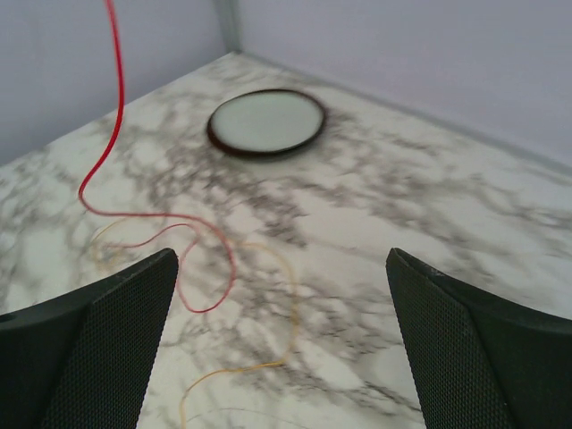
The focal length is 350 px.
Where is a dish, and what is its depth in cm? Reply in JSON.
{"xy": [266, 122], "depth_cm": 58.4}
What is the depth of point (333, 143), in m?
0.56
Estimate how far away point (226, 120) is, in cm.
59.9
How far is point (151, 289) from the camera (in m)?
0.12
